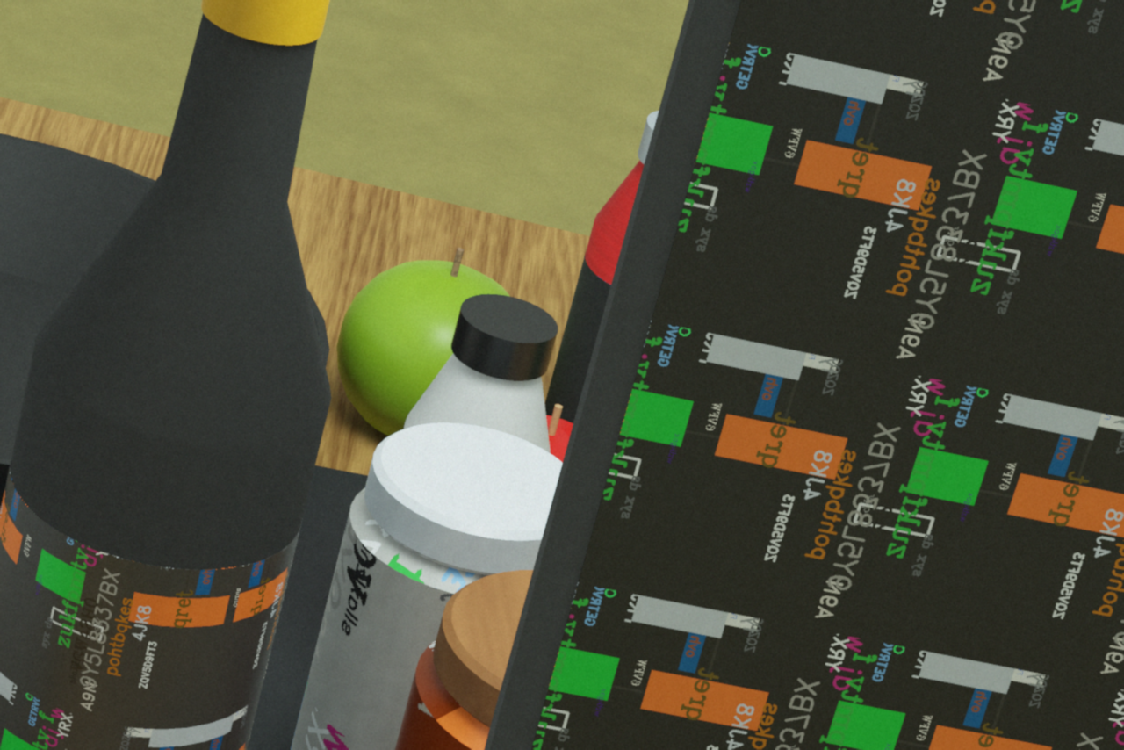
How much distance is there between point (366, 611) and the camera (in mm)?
1122

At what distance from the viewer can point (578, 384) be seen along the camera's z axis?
1.39 meters

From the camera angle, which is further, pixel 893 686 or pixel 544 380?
pixel 544 380

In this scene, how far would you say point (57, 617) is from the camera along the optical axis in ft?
3.30

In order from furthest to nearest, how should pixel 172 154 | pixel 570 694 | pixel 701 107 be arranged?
pixel 172 154, pixel 570 694, pixel 701 107

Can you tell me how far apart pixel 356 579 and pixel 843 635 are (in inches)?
10.93

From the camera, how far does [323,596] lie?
4.255 feet

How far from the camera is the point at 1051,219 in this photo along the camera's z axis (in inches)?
32.64

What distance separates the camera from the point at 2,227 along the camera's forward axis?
1.44 meters

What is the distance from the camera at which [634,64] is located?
3676 mm

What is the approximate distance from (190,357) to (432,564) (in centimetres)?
15.6

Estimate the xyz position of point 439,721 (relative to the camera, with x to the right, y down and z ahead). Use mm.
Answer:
(-32, 90, 1041)

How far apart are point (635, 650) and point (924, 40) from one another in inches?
6.08

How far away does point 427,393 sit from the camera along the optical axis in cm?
120.5

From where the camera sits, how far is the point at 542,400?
47.36 inches

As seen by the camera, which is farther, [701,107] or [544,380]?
[544,380]

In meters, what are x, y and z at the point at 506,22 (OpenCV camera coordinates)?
(-0.052, -0.326, 3.692)

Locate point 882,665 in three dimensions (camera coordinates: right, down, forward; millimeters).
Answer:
(70, 64, 878)

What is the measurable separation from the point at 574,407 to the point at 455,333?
0.656ft

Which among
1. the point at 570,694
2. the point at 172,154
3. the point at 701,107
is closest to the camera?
the point at 701,107

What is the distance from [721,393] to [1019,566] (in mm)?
79

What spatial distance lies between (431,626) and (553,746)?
23.1 centimetres
